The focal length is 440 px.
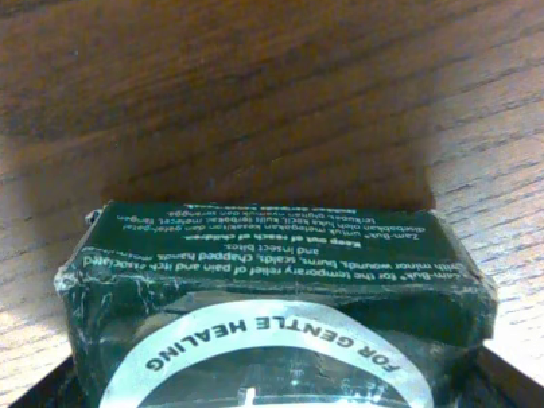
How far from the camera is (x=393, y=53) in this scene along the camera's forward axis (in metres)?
0.071

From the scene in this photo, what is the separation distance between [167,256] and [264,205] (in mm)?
22

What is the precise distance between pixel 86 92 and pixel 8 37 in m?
0.014

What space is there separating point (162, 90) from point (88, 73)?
0.040 ft

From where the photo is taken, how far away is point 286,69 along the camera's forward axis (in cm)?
7.1

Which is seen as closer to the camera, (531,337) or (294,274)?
(294,274)

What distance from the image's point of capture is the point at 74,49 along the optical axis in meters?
0.069

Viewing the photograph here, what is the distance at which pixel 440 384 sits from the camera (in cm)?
6.7

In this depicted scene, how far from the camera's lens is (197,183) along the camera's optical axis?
0.263 feet

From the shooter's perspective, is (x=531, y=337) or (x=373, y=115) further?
(x=531, y=337)

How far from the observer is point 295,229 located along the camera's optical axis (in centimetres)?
7.2

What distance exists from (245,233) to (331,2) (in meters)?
0.038

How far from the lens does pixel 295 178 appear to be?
80mm

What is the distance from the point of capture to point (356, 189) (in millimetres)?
82

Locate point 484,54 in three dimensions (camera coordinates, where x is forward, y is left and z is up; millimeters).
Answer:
(72, -34, 24)

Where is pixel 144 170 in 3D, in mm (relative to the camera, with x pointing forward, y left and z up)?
(78, 23, 6)

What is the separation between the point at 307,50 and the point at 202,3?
18mm

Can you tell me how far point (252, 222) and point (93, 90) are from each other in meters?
0.035

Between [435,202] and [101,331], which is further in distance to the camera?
[435,202]

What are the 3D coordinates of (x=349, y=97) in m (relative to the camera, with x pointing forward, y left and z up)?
(0.074, -0.013, 0.018)

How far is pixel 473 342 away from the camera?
65mm
